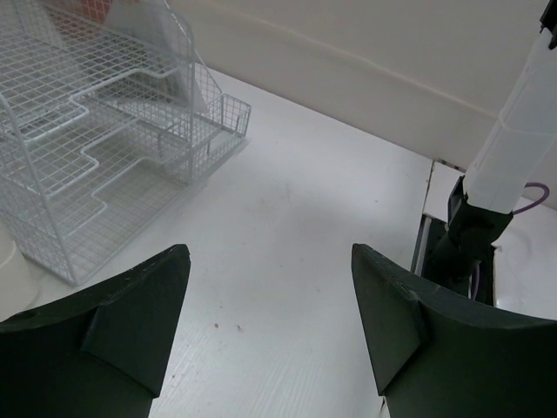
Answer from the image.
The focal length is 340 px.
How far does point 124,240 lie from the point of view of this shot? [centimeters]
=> I'd estimate 45.6 cm.
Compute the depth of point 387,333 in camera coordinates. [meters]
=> The depth is 0.099 m.
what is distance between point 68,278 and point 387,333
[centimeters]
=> It comes to 41.8 cm.
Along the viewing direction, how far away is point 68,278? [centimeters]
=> Close to 40.2 cm.
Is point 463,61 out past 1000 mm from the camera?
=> nope
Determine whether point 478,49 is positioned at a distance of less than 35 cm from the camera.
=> nope
